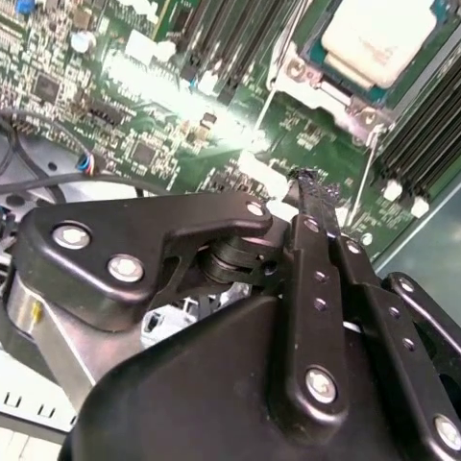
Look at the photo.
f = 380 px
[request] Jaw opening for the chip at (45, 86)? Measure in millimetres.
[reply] roughly 12 mm
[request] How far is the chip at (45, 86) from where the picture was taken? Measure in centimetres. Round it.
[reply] roughly 20 cm
